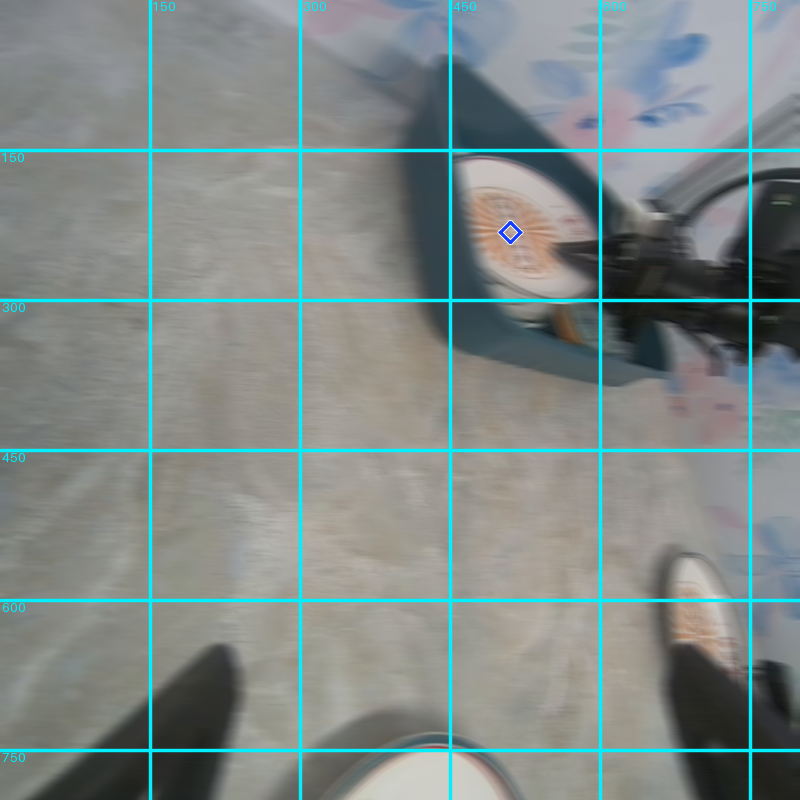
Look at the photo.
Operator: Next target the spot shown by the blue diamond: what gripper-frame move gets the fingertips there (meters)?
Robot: Right 0.057 m, up 0.038 m, forward 0.400 m
